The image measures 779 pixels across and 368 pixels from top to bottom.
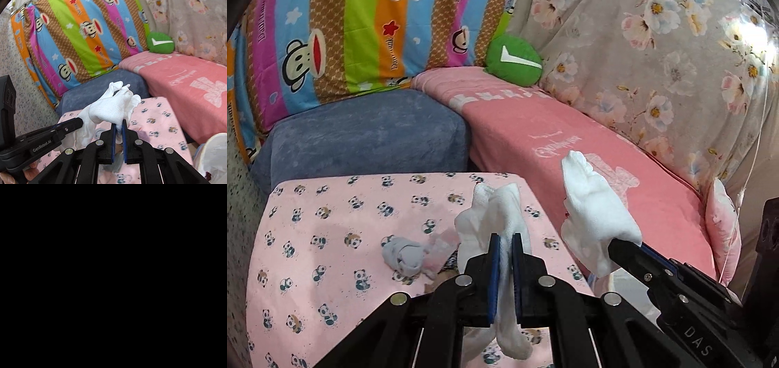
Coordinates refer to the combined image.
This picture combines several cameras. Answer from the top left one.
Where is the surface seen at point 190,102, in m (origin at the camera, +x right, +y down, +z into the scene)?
(0.354, 0.042, 0.355)

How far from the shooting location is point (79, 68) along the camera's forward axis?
0.910 m

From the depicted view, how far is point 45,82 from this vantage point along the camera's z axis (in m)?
0.774

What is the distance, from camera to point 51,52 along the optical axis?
2.349 feet

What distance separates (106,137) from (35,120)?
842mm

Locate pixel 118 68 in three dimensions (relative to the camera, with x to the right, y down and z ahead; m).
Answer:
(0.054, -0.265, 1.103)

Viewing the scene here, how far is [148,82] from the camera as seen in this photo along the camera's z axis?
2.277ft

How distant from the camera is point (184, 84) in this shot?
42.7cm

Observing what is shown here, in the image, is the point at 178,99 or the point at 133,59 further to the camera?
the point at 133,59

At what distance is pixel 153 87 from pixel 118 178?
1.943 ft

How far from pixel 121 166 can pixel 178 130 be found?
0.243 m

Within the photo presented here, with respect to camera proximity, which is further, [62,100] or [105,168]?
[62,100]

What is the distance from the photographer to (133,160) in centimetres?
6.1

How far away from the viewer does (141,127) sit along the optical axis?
1.181ft

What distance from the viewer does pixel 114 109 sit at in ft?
0.365

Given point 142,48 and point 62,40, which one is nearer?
point 62,40

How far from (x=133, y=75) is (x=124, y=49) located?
376 mm
